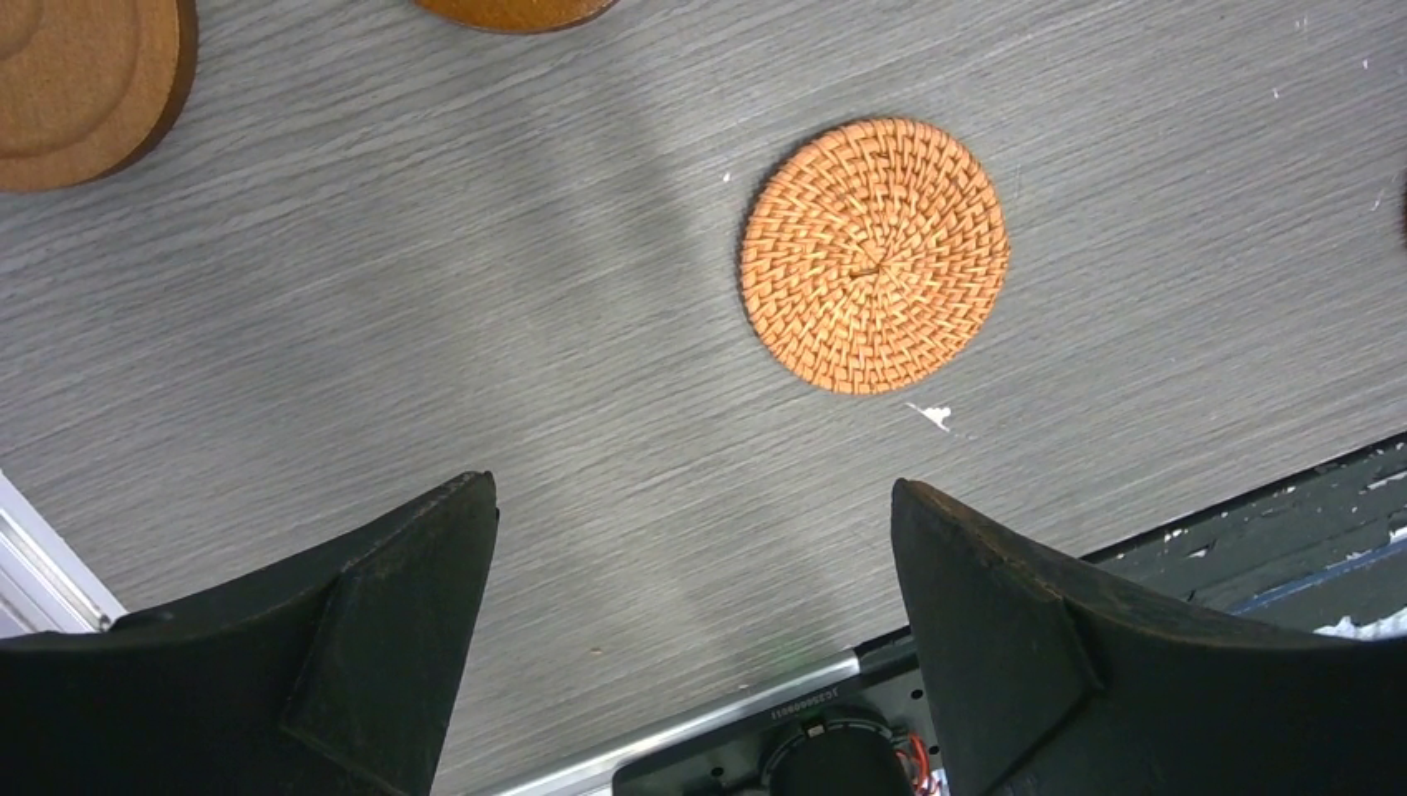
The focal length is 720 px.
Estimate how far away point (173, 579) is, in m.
0.27
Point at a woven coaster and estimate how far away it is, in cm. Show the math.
Position in the image: (876, 256)
Edges: (773, 355), (973, 155)
Size in the image = sqrt((973 - 773)^2 + (355 - 155)^2) = 283 px
True size: about 9.7 cm
Distance = focal length * true size / size in the image = 720 * 9.7 / 283 = 24.7 cm
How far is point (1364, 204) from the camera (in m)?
0.28
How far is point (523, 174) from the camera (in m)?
0.23
